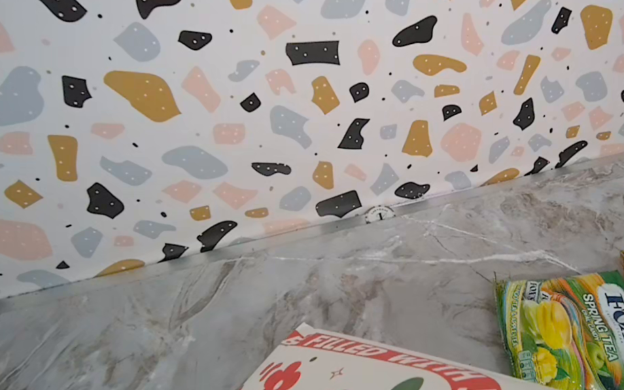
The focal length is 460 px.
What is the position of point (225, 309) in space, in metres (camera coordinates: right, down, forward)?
(-0.084, 0.114, 0.511)

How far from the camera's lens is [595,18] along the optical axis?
48.9cm

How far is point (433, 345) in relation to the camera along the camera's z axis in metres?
0.437

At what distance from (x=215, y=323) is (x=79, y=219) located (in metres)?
0.176

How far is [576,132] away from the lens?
1.940ft

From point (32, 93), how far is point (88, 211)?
5.01 inches

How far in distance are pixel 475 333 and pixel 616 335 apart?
0.137m

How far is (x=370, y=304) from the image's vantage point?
0.484m

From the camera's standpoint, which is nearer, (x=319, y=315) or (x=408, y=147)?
(x=319, y=315)

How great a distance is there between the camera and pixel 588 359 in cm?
36.5

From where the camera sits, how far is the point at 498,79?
0.522m

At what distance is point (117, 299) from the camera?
54.4cm

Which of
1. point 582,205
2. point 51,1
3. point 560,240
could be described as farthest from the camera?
point 582,205

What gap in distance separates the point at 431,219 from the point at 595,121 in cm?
28.2

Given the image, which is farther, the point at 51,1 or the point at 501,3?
the point at 501,3

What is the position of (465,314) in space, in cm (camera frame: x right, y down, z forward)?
(16.3, 12.0, 45.5)

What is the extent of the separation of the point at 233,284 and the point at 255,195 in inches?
3.91

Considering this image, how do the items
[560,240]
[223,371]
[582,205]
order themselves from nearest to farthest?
[223,371], [560,240], [582,205]

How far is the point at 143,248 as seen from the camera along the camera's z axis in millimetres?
584

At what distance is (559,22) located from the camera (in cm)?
48.7

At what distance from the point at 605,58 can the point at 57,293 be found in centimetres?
69.3

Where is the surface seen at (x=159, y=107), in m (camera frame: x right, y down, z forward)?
(-0.136, -0.077, 0.484)
